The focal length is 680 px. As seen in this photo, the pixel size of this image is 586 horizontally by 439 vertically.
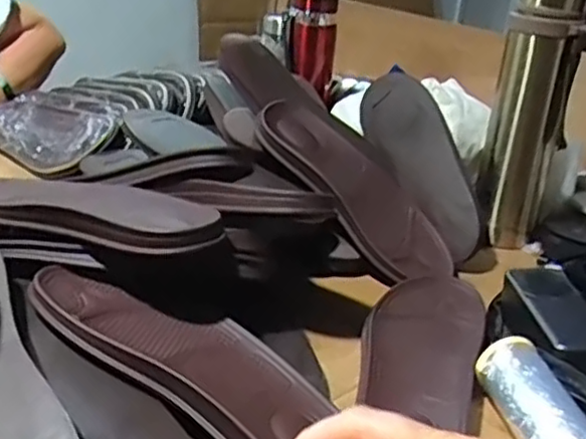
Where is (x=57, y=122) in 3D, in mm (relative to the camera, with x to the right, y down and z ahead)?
(-312, -130, 917)

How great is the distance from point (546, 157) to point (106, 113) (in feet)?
1.820

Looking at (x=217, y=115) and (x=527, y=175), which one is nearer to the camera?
(x=527, y=175)

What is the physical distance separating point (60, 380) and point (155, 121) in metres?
0.386

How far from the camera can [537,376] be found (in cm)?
47.9

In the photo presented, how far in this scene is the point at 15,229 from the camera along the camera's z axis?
52.8 centimetres

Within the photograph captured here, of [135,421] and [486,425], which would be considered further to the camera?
[486,425]

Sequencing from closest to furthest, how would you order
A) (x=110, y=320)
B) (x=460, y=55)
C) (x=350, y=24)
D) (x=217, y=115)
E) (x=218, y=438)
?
1. (x=218, y=438)
2. (x=110, y=320)
3. (x=217, y=115)
4. (x=460, y=55)
5. (x=350, y=24)

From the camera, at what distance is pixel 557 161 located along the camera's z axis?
81.1 centimetres

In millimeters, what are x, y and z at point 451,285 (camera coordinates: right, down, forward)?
(154, 64, 646)

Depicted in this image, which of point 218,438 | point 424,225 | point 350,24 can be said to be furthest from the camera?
point 350,24

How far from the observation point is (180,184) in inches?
22.23

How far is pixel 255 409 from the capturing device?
1.356 feet

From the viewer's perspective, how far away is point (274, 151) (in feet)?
2.335

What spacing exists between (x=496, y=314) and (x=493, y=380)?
13.9 centimetres

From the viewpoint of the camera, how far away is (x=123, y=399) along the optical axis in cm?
42.8

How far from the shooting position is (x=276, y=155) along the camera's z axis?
0.713m

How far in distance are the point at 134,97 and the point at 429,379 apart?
583 millimetres

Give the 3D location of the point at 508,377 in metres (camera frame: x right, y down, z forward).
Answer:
(0.157, 0.115, 0.484)

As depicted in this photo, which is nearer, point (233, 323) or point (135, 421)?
point (135, 421)

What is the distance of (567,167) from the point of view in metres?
0.829

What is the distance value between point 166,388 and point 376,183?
0.376 m

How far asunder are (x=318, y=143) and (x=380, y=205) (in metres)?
0.095
